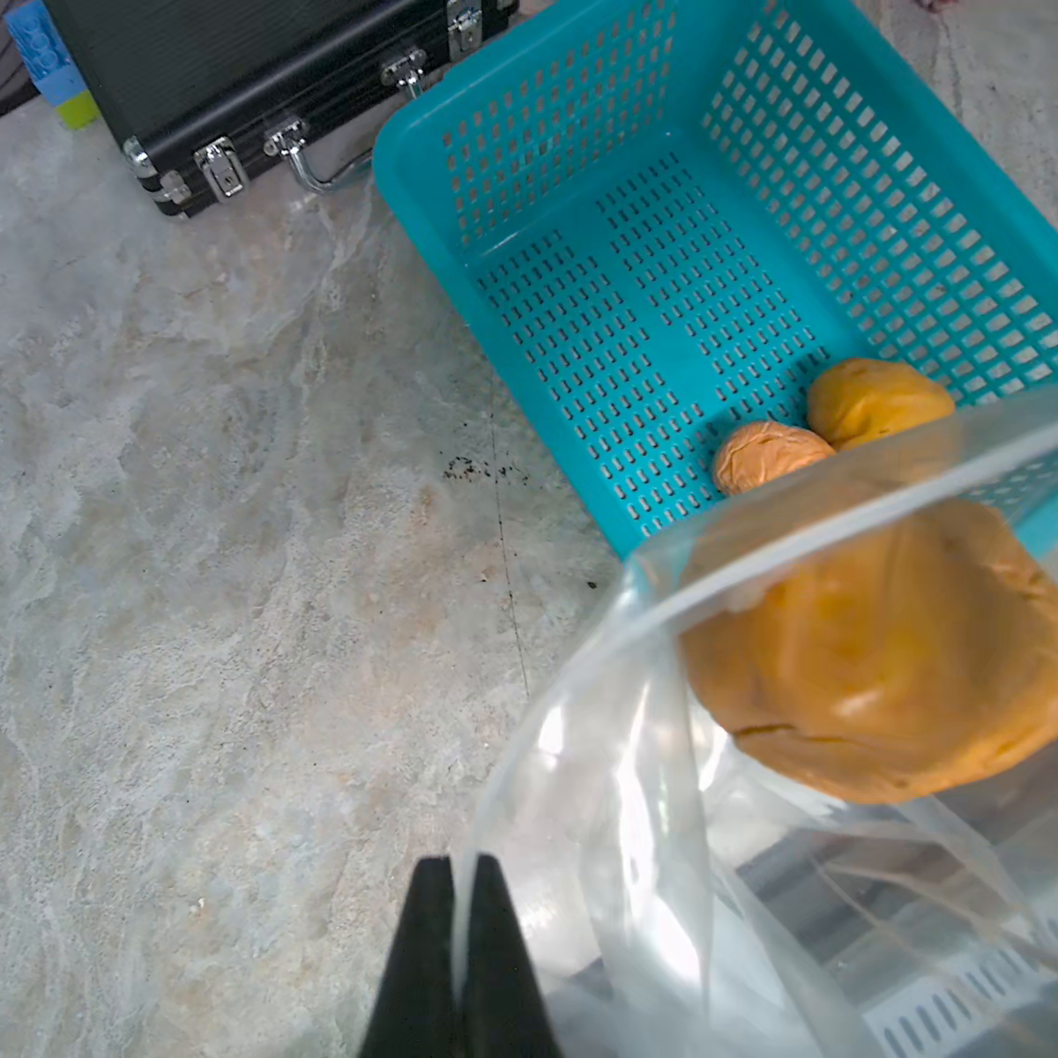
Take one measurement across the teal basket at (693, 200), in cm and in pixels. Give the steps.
True size ~ 26.4 cm
Edge pixels: (517, 400), (951, 114)
Size in pixels = sqrt((951 - 517)**2 + (400 - 114)**2) = 520 px
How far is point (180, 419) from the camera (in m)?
0.42
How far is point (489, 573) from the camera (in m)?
0.39
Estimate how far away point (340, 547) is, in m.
0.40
